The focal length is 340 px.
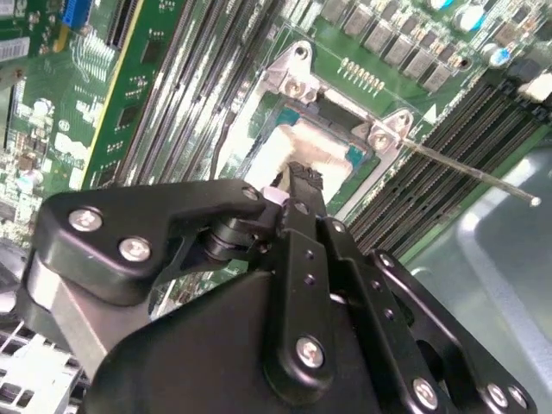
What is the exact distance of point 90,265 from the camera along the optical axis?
6.3 cm

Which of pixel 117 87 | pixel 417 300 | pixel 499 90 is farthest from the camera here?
pixel 499 90

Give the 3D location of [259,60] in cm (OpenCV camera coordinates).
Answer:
(-0.6, -6.2, 14.6)

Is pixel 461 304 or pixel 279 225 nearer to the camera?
pixel 279 225

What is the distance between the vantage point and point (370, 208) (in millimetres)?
183

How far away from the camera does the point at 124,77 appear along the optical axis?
4.91 inches

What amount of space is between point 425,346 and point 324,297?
0.044 meters

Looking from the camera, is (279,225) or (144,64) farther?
(144,64)

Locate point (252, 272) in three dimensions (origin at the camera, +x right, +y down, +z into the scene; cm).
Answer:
(-0.5, 1.7, 8.5)

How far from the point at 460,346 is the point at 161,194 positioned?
0.090 metres

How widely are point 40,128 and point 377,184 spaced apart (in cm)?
17.2

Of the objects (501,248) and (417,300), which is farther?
(501,248)

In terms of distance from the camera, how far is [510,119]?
0.495 feet

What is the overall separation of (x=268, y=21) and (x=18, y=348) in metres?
0.262

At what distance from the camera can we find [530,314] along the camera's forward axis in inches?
5.28

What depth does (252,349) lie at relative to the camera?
65 millimetres

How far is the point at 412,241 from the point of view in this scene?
19.5 centimetres

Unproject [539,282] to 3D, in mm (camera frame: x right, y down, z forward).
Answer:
(108, 31, 138)

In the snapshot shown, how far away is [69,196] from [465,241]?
0.590 feet

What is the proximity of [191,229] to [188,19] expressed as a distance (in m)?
0.093

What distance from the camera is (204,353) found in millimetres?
60

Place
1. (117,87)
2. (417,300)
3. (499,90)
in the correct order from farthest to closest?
(499,90), (117,87), (417,300)

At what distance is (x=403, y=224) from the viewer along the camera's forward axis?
0.188 metres
